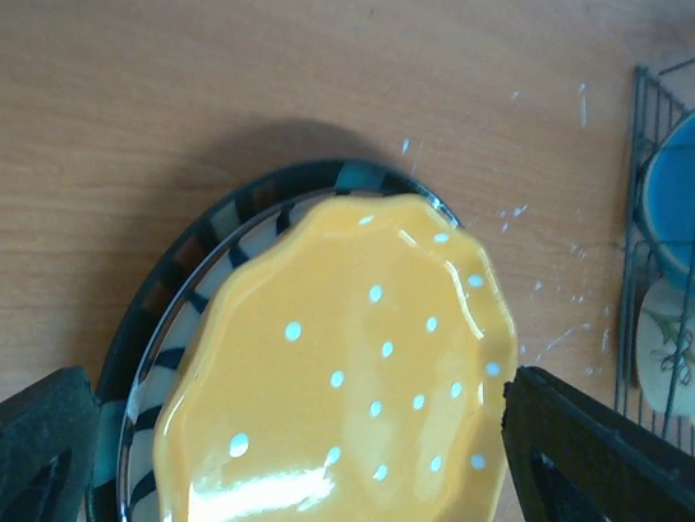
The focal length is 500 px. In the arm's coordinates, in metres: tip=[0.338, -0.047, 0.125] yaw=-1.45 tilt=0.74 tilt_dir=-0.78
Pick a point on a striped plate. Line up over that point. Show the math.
Striped plate: at (171, 315)
Where the gripper would land: (143, 320)
Gap right in the image ≈ 0.007 m
Gap up in the image ≈ 0.002 m
Image right, in the arm's axes = (cos(yaw), sin(yaw)) = (cos(-1.45), sin(-1.45)) = (0.121, -0.993)
Image up, in the arm's axes = (-sin(yaw), cos(yaw)) = (0.993, 0.121)
Move = gap right · image right + gap up · image up = 0.007 · (0.121, -0.993) + 0.002 · (0.993, 0.121) = (0.003, -0.007) m
Goal = tip + move = (0.338, -0.047) + (0.003, -0.007) = (0.341, -0.054) m
Distance to move = √(0.003² + (-0.007)²) = 0.008 m
Already lined up (within 0.02 m)? 0.008 < 0.02, so yes
